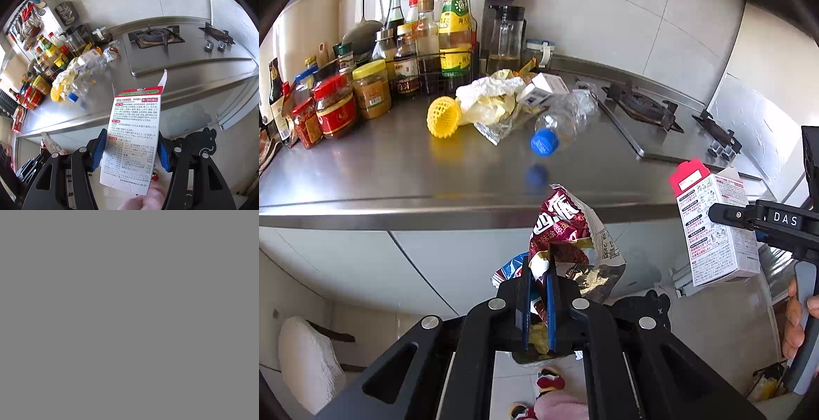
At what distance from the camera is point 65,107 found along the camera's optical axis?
0.979 ft

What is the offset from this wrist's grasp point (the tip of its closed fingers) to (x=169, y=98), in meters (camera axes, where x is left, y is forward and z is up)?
(-0.086, 0.077, 0.053)

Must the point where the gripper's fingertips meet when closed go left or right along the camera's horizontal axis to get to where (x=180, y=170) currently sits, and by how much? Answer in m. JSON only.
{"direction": "right", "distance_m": 0.034}

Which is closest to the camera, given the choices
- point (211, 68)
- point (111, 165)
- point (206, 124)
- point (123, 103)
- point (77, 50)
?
point (111, 165)

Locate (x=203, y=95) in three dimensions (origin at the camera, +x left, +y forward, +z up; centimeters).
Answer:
(-18.3, 19.6, 2.7)

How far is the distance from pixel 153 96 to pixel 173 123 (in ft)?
1.262

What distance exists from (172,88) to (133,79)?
10.7 centimetres

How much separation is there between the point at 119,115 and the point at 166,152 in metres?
0.064

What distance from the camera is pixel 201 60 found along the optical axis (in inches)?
8.87

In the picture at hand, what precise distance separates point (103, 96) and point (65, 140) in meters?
0.454

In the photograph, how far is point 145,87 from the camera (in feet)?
0.789

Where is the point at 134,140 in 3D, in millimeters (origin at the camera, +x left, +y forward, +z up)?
(-5, 94, -34)

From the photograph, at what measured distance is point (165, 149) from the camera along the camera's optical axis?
0.076m

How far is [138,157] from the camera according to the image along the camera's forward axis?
0.087 meters

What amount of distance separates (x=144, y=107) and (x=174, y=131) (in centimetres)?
56.9

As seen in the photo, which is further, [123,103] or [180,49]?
[180,49]

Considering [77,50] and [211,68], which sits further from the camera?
[77,50]

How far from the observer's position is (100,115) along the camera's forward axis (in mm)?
236

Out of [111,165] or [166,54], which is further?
[166,54]

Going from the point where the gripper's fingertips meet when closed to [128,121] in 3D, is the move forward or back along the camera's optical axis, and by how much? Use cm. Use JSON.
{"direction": "back", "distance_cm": 2.5}

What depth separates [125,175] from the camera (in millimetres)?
84

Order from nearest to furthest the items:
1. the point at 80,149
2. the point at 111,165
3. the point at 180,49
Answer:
the point at 80,149, the point at 111,165, the point at 180,49

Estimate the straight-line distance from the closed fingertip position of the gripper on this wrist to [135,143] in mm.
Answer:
37

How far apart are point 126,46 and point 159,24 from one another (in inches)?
14.12

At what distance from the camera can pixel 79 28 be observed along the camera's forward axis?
384 millimetres

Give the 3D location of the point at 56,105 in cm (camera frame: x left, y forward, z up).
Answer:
(29.9, 32.8, 0.5)

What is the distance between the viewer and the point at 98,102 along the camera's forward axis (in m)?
0.261
